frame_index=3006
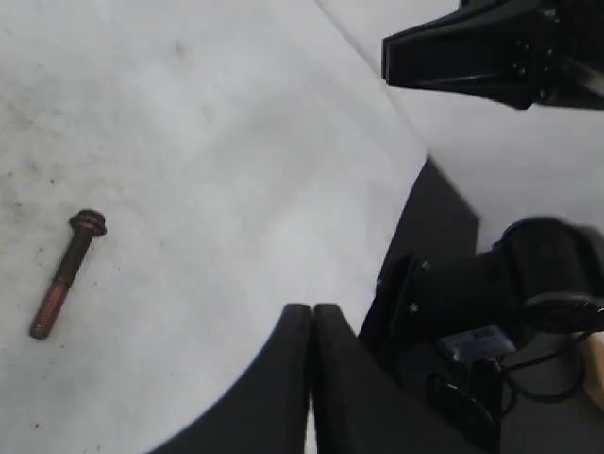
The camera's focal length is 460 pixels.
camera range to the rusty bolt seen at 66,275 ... 25 cm
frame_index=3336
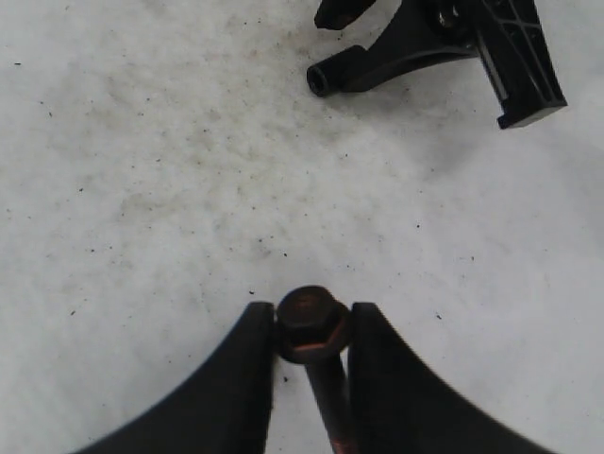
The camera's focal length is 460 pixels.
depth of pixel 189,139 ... 23 cm
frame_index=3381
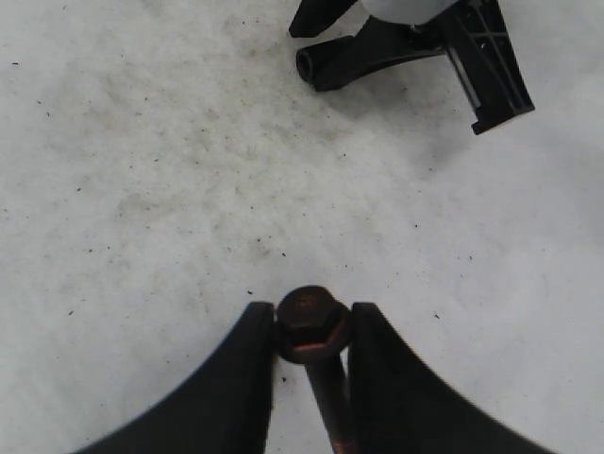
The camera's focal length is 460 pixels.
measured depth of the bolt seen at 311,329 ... 11 cm
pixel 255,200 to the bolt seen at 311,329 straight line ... 13 cm
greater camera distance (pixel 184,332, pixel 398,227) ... pixel 398,227
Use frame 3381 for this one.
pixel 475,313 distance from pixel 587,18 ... 26 cm
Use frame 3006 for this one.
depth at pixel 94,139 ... 32 cm
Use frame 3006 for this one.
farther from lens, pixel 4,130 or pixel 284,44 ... pixel 284,44
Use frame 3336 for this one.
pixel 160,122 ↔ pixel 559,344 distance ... 22 cm
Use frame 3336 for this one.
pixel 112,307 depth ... 19 cm
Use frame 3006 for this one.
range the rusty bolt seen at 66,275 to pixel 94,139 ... 10 cm
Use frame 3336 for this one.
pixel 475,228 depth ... 25 cm
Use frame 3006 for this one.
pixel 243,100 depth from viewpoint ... 47 cm
